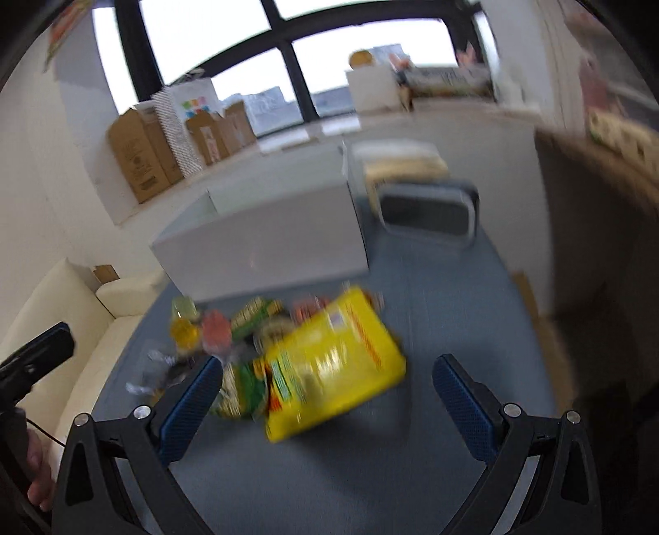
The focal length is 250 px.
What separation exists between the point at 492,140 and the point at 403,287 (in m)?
0.447

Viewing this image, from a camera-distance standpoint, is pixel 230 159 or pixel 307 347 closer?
pixel 307 347

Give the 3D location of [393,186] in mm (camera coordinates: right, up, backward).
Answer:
(91, 129, -306)

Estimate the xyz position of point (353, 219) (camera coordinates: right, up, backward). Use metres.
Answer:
(0.030, 0.068, -0.255)

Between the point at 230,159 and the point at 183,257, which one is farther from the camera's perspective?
the point at 230,159

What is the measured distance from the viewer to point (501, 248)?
0.571m

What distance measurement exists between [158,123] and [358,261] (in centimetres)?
95.8

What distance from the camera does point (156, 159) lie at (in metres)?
0.696

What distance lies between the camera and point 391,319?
237 mm

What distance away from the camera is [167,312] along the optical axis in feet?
1.196

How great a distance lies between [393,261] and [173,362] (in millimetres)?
300

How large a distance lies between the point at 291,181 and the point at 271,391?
1.180 ft

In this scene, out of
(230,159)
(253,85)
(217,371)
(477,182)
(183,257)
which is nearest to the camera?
(217,371)

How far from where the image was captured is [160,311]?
377 mm

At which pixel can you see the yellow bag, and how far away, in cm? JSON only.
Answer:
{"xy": [330, 366], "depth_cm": 18.4}

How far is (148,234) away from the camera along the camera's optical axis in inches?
28.68

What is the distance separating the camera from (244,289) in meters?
0.330

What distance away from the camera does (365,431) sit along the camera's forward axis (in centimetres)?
16.4
